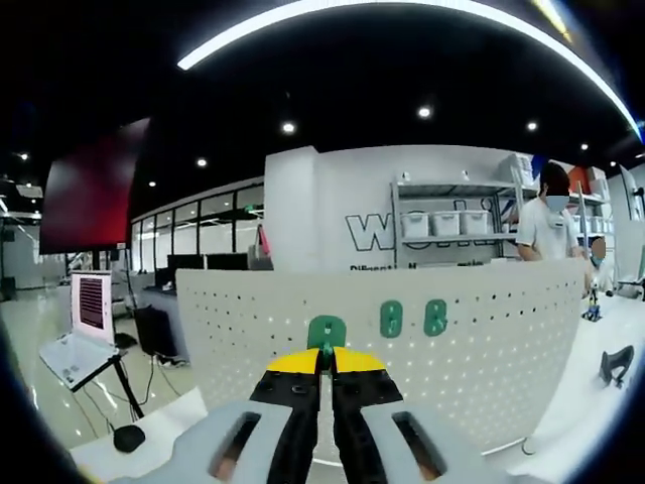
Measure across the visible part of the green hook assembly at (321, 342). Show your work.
Actual span ≈ 2.2 cm
Endpoints: (308, 341), (344, 344)
Apparent span = √((344 - 308)² + (344 - 341)²) = 36 px
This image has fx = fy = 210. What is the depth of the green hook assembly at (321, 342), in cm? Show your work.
Distance from the camera = focal length · actual span / apparent span = 210 · 2.2 / 36 = 12.8 cm
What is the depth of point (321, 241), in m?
2.714
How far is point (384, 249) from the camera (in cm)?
252.3
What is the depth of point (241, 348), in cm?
28.2
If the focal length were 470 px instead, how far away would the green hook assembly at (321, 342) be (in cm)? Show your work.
Distance from the camera = focal length · actual span / apparent span = 470 · 2.2 / 36 = 28.7 cm
